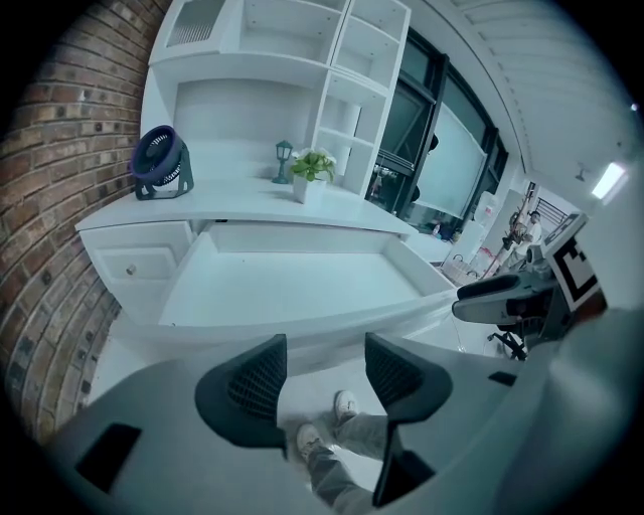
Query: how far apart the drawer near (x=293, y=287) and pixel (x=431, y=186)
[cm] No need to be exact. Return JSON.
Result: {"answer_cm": 206}
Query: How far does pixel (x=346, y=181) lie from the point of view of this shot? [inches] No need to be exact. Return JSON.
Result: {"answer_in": 32}
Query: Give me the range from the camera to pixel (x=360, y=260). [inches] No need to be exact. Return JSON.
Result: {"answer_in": 18}
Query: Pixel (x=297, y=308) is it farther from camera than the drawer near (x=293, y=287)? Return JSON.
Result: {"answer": false}
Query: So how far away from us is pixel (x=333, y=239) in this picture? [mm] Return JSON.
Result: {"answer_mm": 431}
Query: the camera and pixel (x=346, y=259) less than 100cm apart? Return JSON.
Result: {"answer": true}
